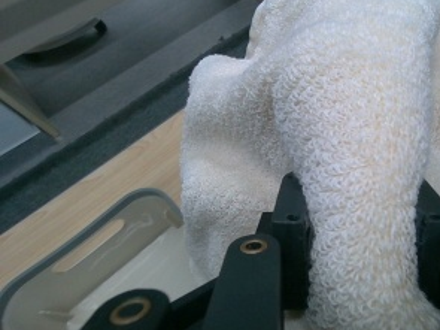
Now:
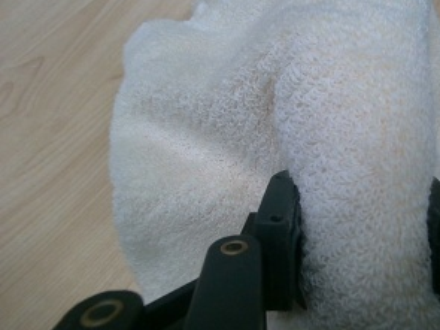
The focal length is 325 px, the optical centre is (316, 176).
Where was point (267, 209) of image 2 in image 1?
on the gripper
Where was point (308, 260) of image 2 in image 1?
moved
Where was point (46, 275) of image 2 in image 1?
hidden
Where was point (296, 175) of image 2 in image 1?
moved
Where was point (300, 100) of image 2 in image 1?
moved
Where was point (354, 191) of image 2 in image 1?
moved
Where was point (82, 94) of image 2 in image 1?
hidden
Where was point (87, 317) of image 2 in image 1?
on the gripper
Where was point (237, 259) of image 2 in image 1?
on the gripper
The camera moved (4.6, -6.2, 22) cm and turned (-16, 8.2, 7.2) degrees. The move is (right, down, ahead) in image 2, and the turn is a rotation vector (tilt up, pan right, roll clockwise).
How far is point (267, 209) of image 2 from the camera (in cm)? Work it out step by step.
Same point in image 1: it moves with the camera, so can't triangulate
Estimated depth ~ 8.3 cm
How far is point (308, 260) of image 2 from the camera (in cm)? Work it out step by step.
Same point in image 1: it moved, so can't triangulate
Estimated depth ~ 8.6 cm
